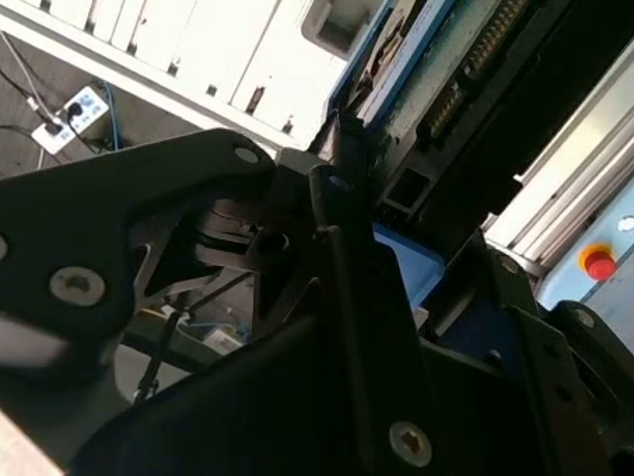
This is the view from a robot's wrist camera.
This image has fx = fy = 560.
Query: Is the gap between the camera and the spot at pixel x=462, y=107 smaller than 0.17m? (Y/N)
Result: Y
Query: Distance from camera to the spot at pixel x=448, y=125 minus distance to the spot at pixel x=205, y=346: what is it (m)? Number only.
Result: -1.715
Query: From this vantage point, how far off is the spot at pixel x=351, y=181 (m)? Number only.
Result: 0.120
